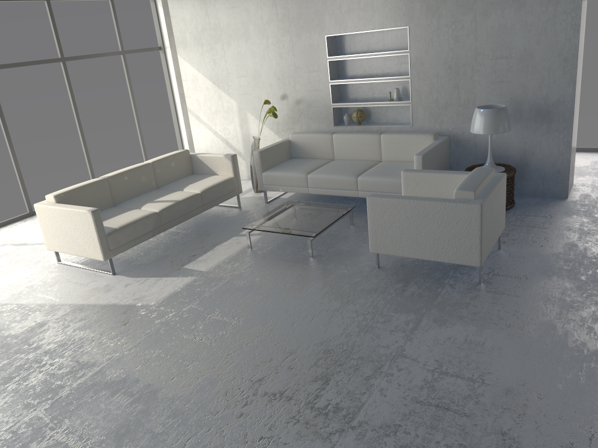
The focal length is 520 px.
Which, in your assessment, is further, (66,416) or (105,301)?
(105,301)

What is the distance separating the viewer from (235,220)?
5.32m

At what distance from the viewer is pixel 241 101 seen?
645 cm

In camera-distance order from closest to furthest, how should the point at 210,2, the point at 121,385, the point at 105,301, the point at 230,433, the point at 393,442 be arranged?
the point at 393,442 → the point at 230,433 → the point at 121,385 → the point at 105,301 → the point at 210,2

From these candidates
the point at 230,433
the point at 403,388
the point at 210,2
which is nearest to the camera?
the point at 230,433

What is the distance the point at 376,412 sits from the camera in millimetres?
2470

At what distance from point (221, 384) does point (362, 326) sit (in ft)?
3.04

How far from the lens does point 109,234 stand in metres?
4.26

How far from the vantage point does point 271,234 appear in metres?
4.84

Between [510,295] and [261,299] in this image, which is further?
[261,299]

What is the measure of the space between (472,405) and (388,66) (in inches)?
158

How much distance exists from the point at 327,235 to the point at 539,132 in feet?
7.19

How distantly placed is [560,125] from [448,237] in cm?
209

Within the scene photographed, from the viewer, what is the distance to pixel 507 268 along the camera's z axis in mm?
3685

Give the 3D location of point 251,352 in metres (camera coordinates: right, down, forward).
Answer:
(-0.28, 0.76, 3.06)

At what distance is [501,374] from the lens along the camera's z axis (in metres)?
2.63

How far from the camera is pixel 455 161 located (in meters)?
5.30

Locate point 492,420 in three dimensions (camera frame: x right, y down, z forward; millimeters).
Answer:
(874, 887, 2337)

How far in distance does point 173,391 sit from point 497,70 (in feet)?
13.0

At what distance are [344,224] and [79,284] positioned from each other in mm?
2364

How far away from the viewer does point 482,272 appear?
368 cm

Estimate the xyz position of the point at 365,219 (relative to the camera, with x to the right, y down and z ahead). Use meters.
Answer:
(0.64, -0.04, 4.93)

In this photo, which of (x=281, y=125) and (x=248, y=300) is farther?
(x=281, y=125)
